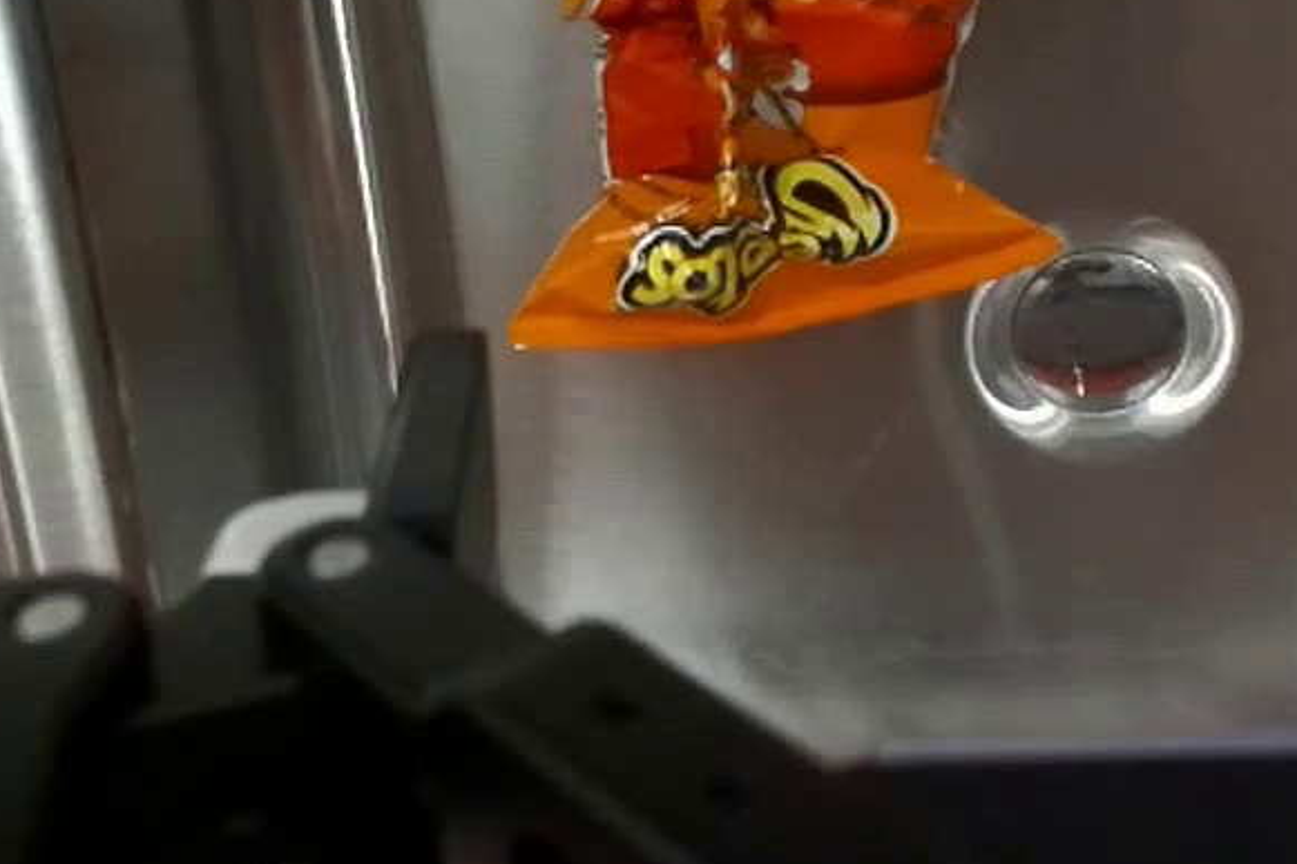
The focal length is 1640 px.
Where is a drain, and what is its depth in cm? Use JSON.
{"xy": [1099, 333], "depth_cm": 40.6}
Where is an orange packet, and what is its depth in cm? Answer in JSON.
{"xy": [780, 222], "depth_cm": 35.6}
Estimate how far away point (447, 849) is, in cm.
9.9
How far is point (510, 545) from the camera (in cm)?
43.5
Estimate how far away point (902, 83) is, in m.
0.366
